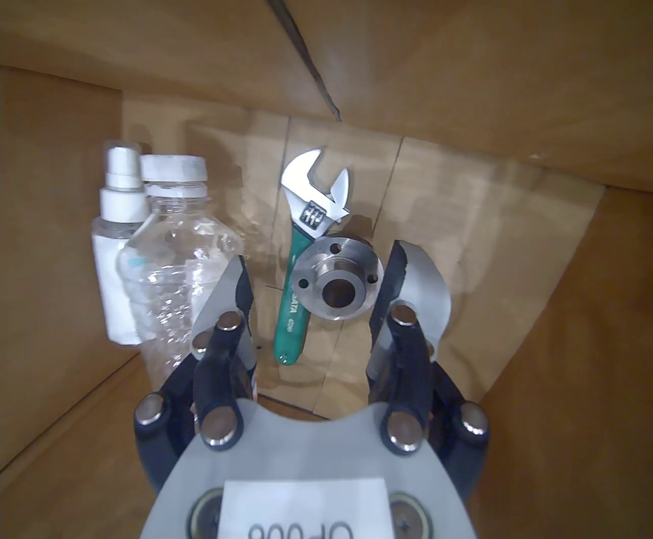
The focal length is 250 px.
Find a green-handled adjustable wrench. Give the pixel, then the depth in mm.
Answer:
(292,325), 163 mm

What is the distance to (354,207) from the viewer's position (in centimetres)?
14.2

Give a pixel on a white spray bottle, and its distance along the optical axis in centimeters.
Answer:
[115,224], 13.8 centimeters

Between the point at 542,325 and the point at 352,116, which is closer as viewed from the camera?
the point at 352,116

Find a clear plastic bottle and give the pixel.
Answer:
(171, 254)

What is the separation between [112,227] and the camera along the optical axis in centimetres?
13.7

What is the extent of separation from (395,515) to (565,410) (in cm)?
12.9

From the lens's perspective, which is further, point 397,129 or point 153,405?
point 397,129

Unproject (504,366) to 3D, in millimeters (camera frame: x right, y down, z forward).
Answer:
(126, 73, 156)

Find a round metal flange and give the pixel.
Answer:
[338,284]

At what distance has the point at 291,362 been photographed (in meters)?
0.174

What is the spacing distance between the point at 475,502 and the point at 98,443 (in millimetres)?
261

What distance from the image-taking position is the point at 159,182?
0.410ft

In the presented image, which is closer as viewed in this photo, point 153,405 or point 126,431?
point 153,405

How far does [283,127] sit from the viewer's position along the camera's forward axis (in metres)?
0.133

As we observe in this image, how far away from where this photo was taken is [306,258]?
0.127m

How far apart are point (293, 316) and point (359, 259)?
64mm

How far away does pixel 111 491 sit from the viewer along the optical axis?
0.431 feet

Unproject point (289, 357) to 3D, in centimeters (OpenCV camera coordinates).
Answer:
(-2.0, 7.0, 17.2)

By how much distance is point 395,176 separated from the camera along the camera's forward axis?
132 mm

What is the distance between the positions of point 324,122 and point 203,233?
0.293 feet
